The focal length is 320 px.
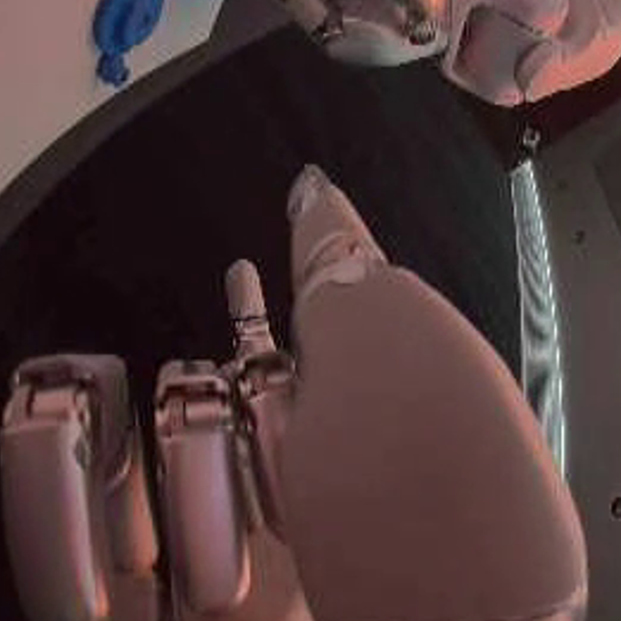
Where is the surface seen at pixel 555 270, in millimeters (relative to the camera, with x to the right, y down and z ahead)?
(1484, -216, 1583)

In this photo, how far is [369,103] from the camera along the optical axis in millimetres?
1311

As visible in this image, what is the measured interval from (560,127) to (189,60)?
115.01 inches

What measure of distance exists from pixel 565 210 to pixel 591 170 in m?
0.381

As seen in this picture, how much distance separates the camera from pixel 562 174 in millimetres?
1846

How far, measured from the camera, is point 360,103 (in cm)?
126.3

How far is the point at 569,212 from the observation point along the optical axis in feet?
5.458

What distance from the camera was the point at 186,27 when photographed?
0.271 m

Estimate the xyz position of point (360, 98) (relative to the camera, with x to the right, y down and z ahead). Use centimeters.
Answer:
(20.7, -74.4, 127.4)

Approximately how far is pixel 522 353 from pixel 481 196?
2.654 ft

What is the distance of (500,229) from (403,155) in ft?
3.109

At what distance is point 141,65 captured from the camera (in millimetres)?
250

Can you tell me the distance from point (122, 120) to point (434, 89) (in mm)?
2079

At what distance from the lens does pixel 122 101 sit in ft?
0.911

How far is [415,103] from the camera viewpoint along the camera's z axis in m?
1.585

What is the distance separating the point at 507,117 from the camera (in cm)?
215.6

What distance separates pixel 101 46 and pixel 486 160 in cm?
246.2

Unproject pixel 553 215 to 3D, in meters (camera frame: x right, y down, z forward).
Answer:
(1.654, -0.549, 1.767)
